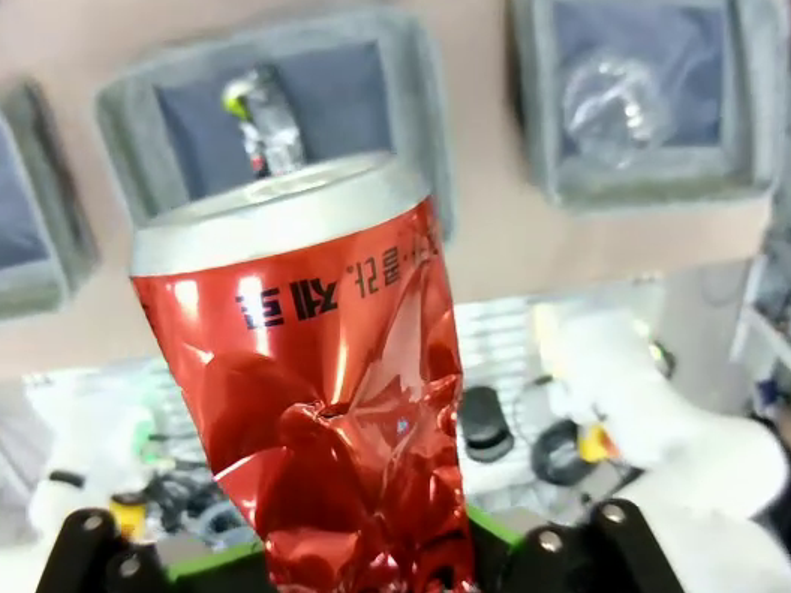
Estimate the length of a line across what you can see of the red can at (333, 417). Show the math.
True size ~ 5.0 cm
Opposite edges: (203, 444), (459, 392)
Size in pixels = sqrt((459 - 203)**2 + (444 - 392)**2) = 261 px
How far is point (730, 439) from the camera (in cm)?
48.4
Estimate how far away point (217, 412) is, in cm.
9.3
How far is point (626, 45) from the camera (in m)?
0.428
